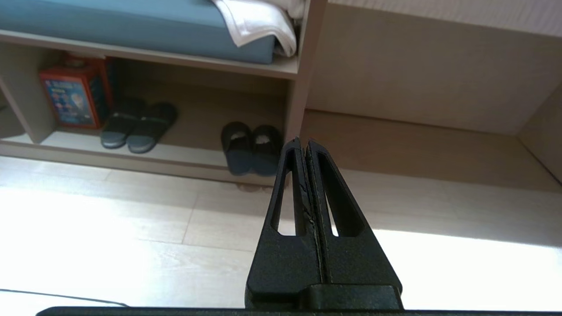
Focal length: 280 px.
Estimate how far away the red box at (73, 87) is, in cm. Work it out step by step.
Actual size ≈ 20.2 cm
Opposite edges: (68, 65), (82, 127)
Apparent size = √((82 − 68)² + (127 − 65)²) = 64 px
Distance from the camera = focal length × actual size / apparent size = 280 × 20.2 / 64 = 88.4 cm
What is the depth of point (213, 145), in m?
0.998
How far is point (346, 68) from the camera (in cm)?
122.8
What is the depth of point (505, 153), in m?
1.303
